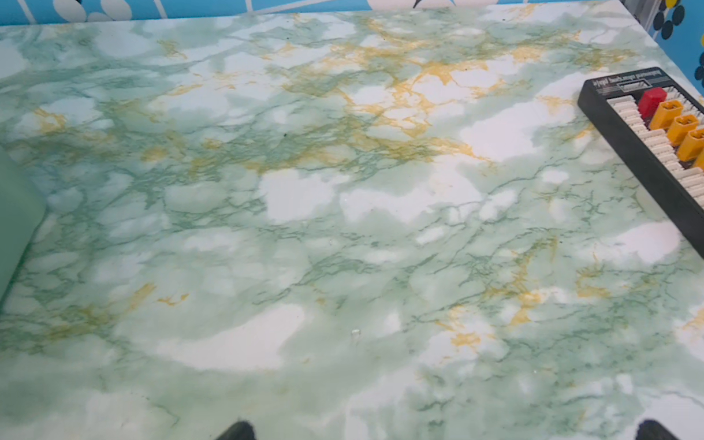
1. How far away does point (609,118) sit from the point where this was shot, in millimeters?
230
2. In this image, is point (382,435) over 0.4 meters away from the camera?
Nope
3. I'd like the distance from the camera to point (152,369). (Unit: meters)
0.198
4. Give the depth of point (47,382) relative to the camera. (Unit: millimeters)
203
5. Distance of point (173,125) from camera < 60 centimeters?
Yep
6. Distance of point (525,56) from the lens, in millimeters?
307
